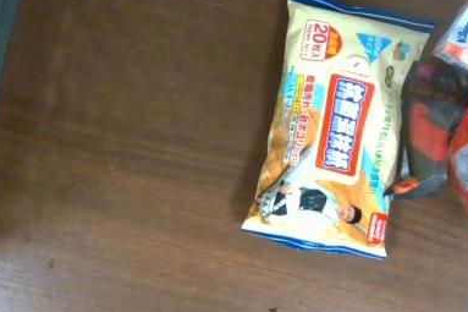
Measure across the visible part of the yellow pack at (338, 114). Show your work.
Physical size ≈ 22.3 cm
Edges: (311, 248), (361, 8)
Size in the image = sqrt((361 - 311)^2 + (248 - 8)^2) = 245 px
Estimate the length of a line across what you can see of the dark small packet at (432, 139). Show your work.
Physical size ≈ 12.5 cm
Edges: (410, 197), (459, 69)
Size in the image = sqrt((459 - 410)^2 + (197 - 69)^2) = 137 px
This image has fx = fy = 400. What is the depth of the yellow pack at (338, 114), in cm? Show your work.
Depth = focal length * physical size / size in the image = 400 * 22.3 / 245 = 36.4 cm
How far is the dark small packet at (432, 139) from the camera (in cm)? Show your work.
Depth = focal length * physical size / size in the image = 400 * 12.5 / 137 = 36.5 cm
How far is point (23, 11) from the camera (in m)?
0.37
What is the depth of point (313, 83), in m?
0.35
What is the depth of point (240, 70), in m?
0.38
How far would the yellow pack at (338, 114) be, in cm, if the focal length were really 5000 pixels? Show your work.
Depth = focal length * physical size / size in the image = 5000 * 22.3 / 245 = 455.1 cm
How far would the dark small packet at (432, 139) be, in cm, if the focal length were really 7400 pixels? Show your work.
Depth = focal length * physical size / size in the image = 7400 * 12.5 / 137 = 675.2 cm
